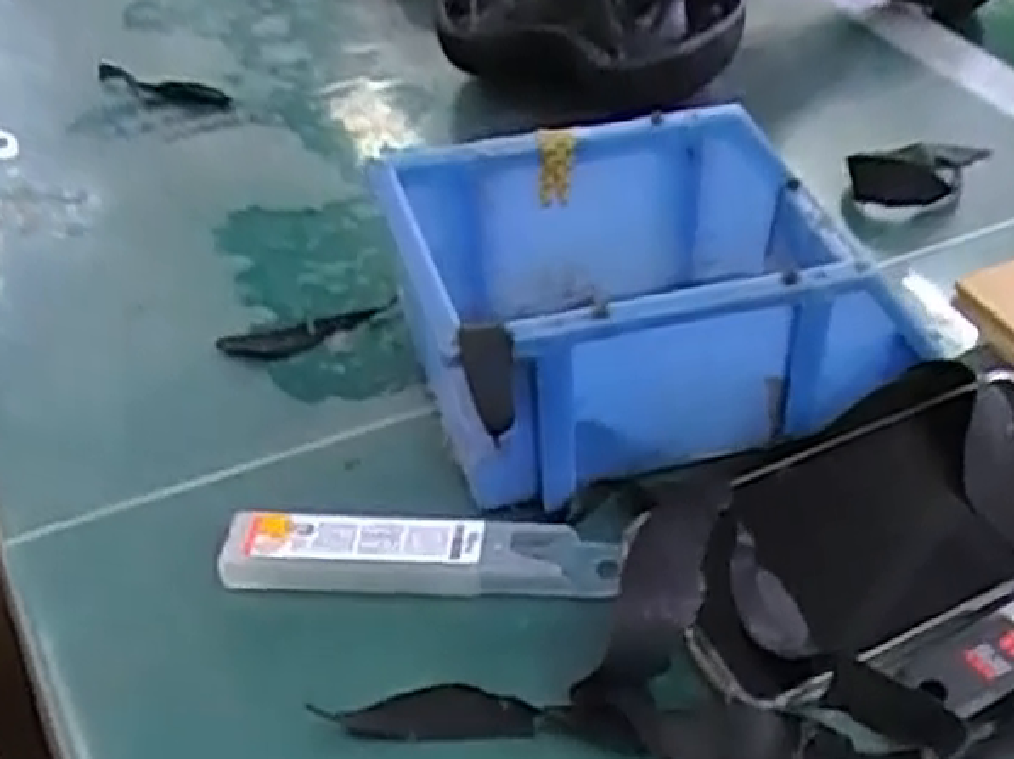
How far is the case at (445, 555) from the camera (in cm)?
40.5
